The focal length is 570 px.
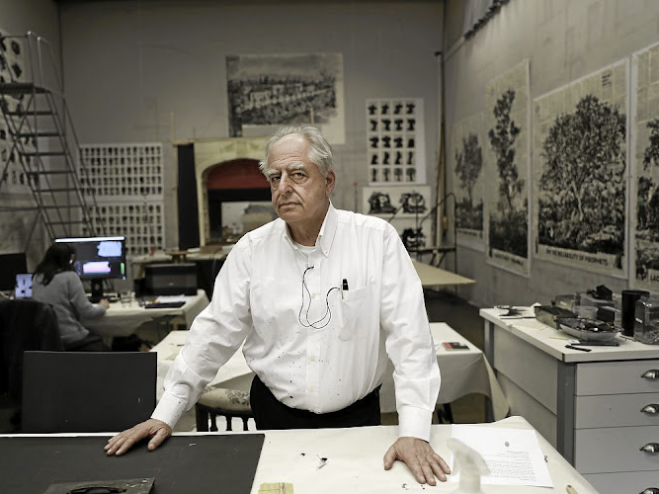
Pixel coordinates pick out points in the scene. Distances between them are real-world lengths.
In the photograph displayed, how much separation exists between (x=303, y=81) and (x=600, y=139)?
5638 mm

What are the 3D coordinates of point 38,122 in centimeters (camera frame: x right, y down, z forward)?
(-416, -178, 798)

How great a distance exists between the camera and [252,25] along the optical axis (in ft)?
29.1

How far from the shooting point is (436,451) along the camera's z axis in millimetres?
1548

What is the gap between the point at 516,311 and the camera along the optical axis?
3.36m

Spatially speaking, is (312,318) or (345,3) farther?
(345,3)

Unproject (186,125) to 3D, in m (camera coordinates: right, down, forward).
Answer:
(-2.28, -1.93, 8.96)

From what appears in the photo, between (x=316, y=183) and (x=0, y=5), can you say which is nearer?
(x=316, y=183)

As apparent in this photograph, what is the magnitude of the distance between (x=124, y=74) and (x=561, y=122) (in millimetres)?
6773

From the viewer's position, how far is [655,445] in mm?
2457

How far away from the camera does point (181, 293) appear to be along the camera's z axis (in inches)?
197

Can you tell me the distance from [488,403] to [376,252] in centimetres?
180

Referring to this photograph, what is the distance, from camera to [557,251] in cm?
498

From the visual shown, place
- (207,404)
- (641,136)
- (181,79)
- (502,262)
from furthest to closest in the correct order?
(181,79)
(502,262)
(641,136)
(207,404)

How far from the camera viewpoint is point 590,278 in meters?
4.41

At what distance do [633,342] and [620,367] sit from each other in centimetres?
21

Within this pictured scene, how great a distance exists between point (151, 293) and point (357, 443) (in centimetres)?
375

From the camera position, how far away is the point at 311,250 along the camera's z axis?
5.86 ft

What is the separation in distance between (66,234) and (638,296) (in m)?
8.06

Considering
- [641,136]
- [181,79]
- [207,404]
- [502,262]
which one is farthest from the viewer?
[181,79]

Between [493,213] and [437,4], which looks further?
[437,4]

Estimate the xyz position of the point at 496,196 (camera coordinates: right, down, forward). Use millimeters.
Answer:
(1912, -583, 6517)

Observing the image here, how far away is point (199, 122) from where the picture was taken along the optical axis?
8.94m
